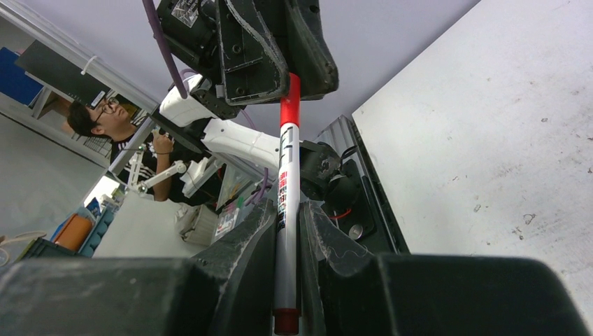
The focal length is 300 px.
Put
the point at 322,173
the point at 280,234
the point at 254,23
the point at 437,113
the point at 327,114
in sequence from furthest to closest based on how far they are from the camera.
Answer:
the point at 327,114 > the point at 437,113 > the point at 322,173 > the point at 254,23 > the point at 280,234

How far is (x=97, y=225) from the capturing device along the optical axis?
93.95 inches

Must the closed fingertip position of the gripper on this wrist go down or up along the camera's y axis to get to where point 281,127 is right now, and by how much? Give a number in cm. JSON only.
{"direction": "up", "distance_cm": 4.0}

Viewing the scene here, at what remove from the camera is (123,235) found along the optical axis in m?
2.46

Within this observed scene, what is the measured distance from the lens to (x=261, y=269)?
0.07 metres

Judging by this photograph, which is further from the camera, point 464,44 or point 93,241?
point 93,241

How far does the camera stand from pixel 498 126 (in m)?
0.44

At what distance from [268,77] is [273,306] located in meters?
0.13

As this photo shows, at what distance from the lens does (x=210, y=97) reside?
0.38 metres

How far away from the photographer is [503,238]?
1.155 feet

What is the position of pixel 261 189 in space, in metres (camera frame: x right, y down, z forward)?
(-0.095, 0.064, 0.893)

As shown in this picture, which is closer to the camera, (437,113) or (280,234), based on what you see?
(280,234)

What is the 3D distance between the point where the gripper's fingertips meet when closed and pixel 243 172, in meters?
0.76

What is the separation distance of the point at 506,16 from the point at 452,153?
0.30 m

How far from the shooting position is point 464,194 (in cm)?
42.1

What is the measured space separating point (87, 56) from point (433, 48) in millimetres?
777

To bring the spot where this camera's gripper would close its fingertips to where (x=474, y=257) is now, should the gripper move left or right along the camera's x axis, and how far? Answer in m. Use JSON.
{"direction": "right", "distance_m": 0.023}

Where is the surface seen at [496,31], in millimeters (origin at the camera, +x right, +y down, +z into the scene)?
(370, -249, 547)

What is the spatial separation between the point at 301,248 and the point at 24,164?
3.23 metres

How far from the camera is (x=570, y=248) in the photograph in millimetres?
301

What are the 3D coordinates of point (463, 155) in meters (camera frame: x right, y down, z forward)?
(0.256, -0.019, 0.458)

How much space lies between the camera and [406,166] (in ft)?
1.75

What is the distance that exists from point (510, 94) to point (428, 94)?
16.1 centimetres

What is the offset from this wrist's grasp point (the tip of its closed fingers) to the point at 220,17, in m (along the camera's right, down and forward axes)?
(-0.050, -0.125, 0.067)

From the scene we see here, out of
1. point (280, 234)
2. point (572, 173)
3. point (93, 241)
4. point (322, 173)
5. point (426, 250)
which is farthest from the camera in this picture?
point (93, 241)

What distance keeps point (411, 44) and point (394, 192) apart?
15.20 inches
